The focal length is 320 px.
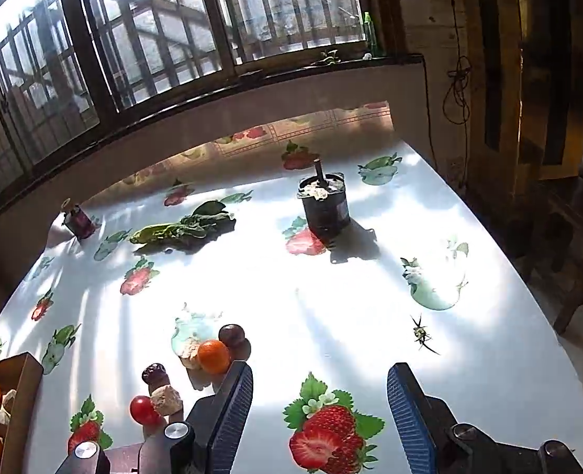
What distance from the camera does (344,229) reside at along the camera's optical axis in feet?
1.381

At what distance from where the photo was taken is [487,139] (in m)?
1.169

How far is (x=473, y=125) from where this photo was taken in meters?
1.235

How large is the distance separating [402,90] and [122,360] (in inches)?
52.00

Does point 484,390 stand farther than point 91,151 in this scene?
No

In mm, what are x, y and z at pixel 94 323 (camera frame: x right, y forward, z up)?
(-291, 394, -114)

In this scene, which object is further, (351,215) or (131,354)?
(351,215)

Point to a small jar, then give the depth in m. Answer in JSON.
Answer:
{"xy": [80, 222], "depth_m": 0.676}

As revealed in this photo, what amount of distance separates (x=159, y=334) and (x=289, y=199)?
0.943ft

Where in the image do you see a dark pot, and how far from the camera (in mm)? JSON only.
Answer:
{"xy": [323, 209], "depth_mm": 398}

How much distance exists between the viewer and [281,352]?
11.28 inches

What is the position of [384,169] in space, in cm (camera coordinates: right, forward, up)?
(15.2, 51.2, 11.4)

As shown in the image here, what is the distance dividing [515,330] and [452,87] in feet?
4.301

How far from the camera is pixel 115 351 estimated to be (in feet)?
1.111

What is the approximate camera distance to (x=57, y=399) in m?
0.295

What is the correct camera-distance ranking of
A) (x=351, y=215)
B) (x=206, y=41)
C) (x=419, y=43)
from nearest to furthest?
1. (x=351, y=215)
2. (x=419, y=43)
3. (x=206, y=41)

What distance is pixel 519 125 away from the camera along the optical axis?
3.024 ft

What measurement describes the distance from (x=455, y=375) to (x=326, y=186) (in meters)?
0.276

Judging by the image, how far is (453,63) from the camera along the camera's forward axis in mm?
1108
